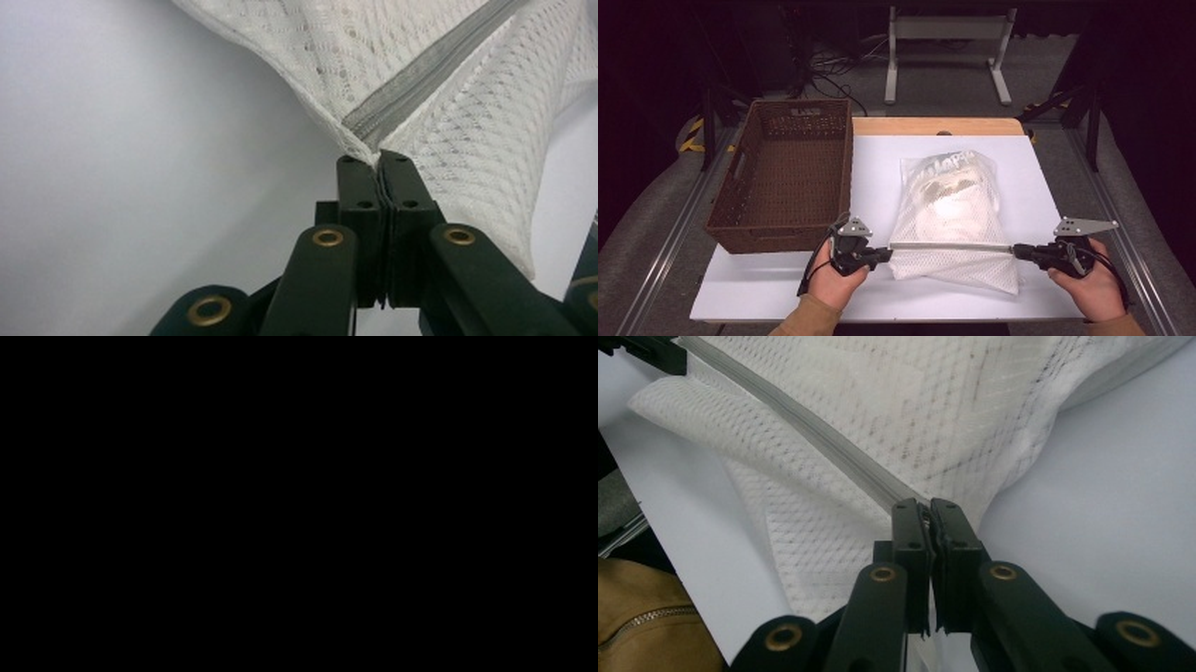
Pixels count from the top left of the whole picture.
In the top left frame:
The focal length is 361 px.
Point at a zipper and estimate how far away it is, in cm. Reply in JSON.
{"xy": [428, 75], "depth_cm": 17.4}
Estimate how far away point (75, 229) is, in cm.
13.0
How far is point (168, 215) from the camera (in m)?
0.143
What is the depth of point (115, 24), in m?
0.173
